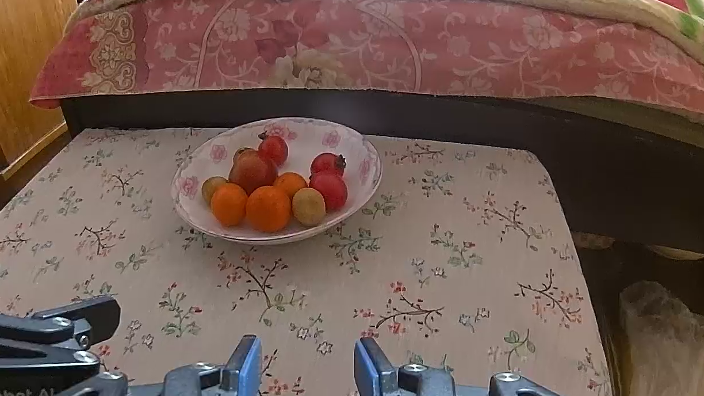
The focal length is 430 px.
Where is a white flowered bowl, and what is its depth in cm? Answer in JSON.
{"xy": [307, 137], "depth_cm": 42.0}
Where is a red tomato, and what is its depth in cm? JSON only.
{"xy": [326, 181], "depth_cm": 34.5}
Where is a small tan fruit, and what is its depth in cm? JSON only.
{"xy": [307, 202], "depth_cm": 32.7}
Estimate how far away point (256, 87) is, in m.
0.443
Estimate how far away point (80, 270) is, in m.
0.334
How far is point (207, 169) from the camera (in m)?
0.397
